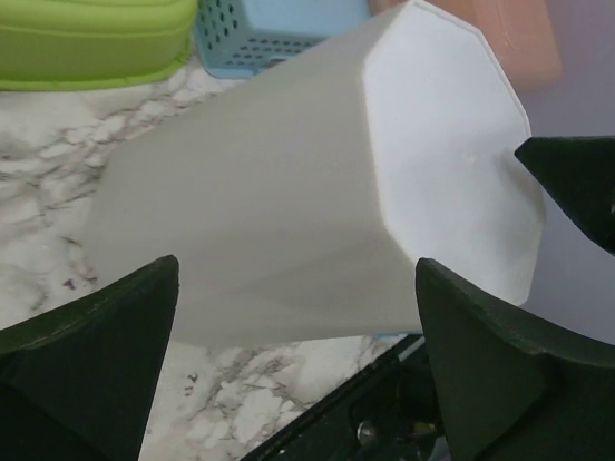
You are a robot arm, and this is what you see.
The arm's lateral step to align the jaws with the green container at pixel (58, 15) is 6.7 in left.
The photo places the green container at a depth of 11.7 in.
